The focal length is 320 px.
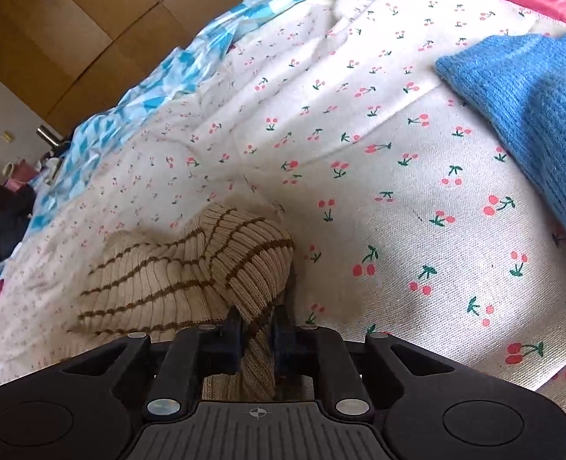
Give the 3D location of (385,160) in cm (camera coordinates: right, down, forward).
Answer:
(6.2, -4.1, 18.4)

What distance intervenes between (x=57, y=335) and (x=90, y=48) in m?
2.191

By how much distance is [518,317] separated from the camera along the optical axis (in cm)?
11.2

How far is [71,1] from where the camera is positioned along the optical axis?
4.530 feet

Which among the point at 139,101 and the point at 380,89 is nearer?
the point at 380,89

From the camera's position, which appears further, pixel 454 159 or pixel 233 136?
pixel 233 136

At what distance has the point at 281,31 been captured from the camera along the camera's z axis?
0.454 m

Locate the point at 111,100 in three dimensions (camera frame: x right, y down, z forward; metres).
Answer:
(-1.232, -0.957, 1.968)

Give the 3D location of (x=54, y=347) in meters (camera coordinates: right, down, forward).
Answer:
(-0.283, 0.147, 0.308)

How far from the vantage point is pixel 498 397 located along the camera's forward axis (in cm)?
5.3

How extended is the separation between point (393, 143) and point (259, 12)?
57.7cm

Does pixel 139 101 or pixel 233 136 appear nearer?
pixel 233 136

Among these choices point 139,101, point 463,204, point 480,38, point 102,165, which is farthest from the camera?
point 139,101

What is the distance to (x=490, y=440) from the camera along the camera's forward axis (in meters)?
0.041

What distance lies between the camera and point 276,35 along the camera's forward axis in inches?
17.88

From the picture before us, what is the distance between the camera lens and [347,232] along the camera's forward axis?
165mm

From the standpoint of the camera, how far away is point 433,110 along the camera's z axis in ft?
0.629

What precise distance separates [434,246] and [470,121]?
95 millimetres

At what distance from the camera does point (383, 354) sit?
0.077 m

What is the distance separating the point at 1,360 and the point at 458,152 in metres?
0.752

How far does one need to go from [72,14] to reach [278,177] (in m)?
2.334

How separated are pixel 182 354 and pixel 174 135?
0.385 meters

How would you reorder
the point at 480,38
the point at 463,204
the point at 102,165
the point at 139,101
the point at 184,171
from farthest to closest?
1. the point at 139,101
2. the point at 102,165
3. the point at 184,171
4. the point at 480,38
5. the point at 463,204
